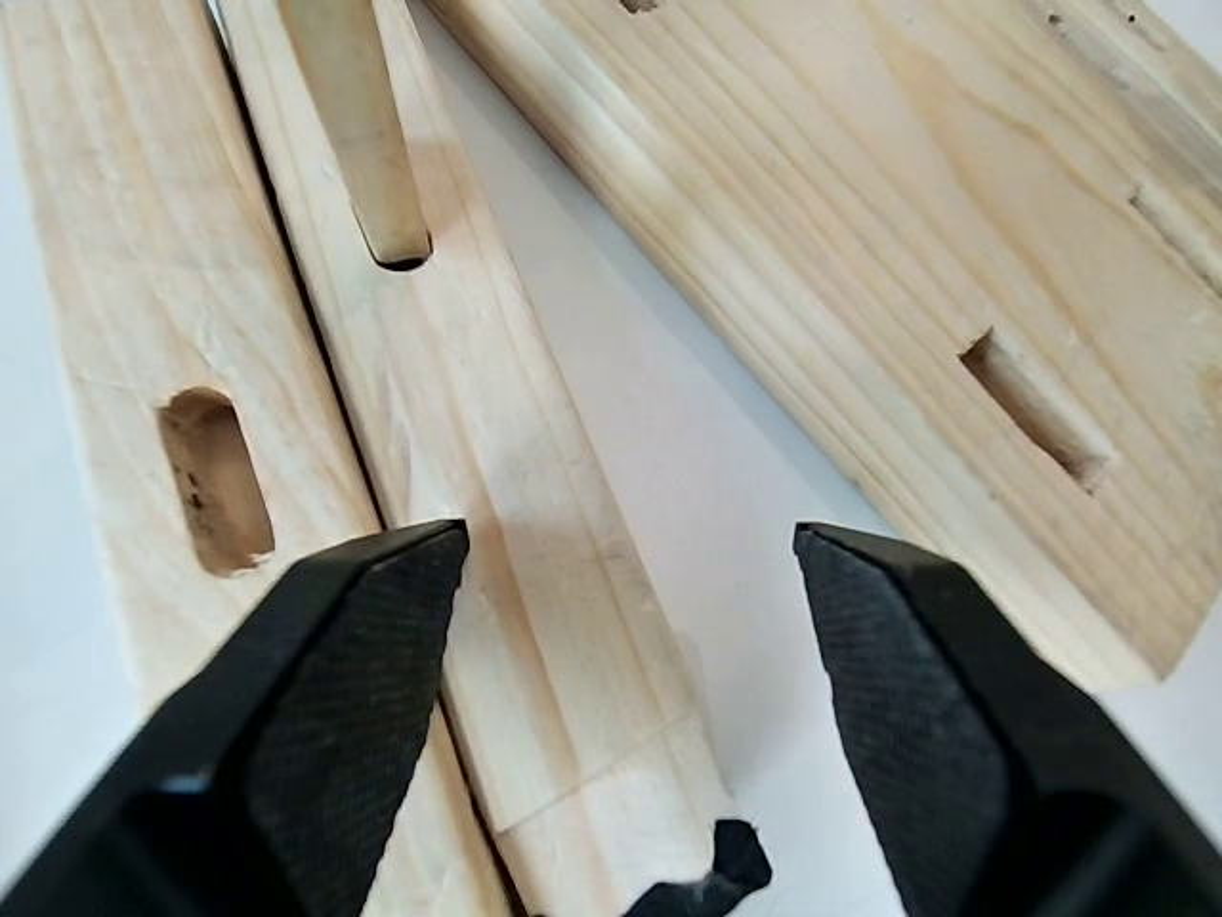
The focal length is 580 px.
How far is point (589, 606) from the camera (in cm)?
10.2
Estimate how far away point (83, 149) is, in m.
0.109
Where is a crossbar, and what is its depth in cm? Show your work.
Position in the image: (363, 134)
Edge pixels: (328, 140), (397, 116)
Size in the image = sqrt((397 - 328)^2 + (140 - 116)^2) = 73 px
Physical size ≈ 1.1 cm
Depth = focal length * physical size / size in the image = 580 * 1.1 / 73 = 8.7 cm
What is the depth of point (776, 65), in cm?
13.5
